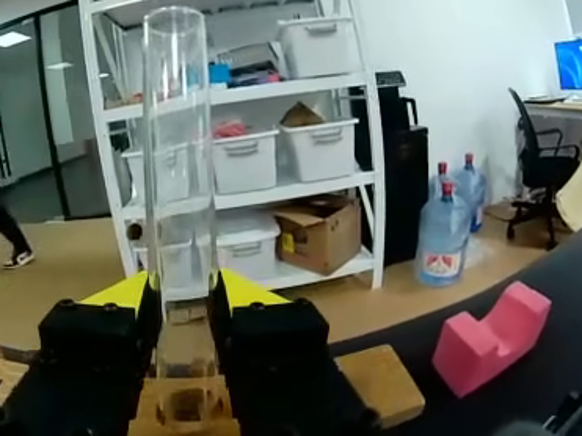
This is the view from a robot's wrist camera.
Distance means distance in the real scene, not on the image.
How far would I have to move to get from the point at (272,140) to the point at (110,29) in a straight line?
1.1 m.
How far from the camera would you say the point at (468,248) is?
1.8 m.
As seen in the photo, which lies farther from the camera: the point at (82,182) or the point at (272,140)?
The point at (82,182).
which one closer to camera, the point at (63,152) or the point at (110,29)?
The point at (110,29).
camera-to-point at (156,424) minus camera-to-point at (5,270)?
-1.7 m.
